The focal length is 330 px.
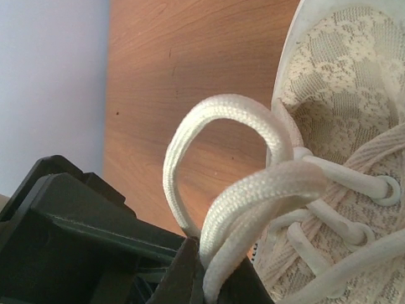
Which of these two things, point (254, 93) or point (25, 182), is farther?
point (254, 93)

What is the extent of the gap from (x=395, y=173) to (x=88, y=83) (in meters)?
0.693

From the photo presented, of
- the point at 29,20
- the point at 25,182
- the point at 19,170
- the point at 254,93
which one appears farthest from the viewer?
the point at 19,170

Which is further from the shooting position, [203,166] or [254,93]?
[203,166]

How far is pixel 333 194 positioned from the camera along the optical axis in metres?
0.107

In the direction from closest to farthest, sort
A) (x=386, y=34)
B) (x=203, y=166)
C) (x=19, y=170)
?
(x=386, y=34) < (x=203, y=166) < (x=19, y=170)

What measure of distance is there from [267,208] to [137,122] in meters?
0.437

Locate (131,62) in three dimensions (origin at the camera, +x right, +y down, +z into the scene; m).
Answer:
(-0.112, -0.143, 0.519)

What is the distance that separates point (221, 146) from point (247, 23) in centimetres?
9.9

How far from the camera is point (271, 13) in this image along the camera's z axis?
8.46 inches

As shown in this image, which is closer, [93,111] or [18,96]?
[18,96]

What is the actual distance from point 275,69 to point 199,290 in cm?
17.2

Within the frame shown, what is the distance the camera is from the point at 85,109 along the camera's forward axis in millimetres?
706

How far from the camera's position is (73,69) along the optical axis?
68.1 cm

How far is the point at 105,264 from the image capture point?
14.9 cm

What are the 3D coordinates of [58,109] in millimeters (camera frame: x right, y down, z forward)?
(-301, -88, 684)

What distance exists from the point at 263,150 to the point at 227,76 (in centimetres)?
7.4

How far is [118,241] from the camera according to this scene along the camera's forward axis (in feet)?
0.385

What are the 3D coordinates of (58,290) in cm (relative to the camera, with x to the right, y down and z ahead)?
(-5.8, 5.6, 13.4)

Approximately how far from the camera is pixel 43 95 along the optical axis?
667 millimetres

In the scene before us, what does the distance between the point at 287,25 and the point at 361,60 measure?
0.104 m

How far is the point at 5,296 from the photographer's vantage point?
118 mm

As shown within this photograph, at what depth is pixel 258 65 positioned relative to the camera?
228mm
